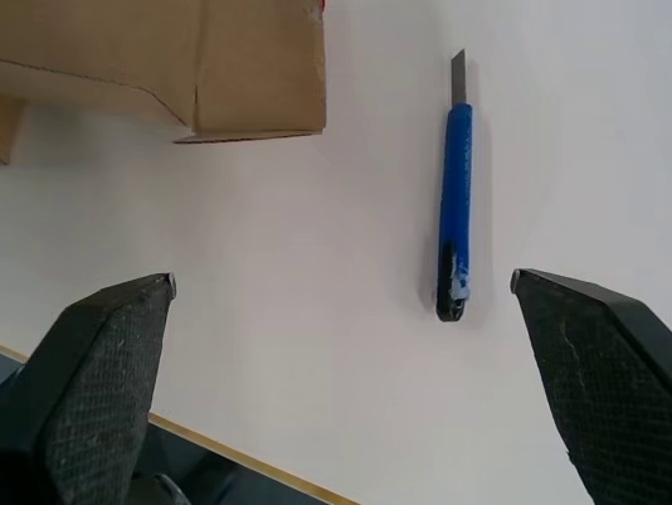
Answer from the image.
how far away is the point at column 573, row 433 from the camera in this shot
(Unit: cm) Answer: 8
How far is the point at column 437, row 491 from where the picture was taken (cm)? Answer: 20
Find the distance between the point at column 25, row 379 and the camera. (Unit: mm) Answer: 61
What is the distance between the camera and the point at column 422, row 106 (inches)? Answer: 10
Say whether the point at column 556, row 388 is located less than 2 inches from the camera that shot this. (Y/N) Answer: N.
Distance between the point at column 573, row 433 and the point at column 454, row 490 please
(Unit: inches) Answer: 5
